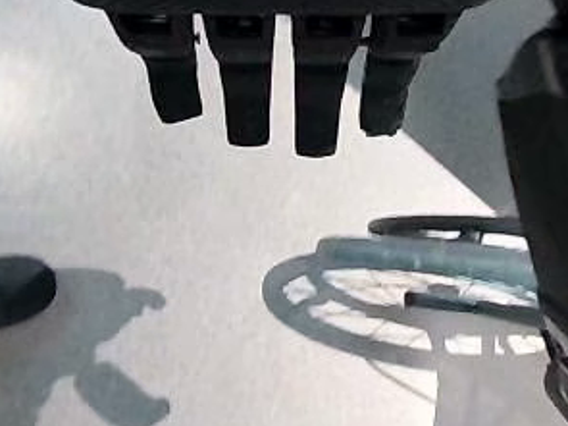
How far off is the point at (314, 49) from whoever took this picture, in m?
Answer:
0.116 metres.
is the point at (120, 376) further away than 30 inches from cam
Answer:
No.
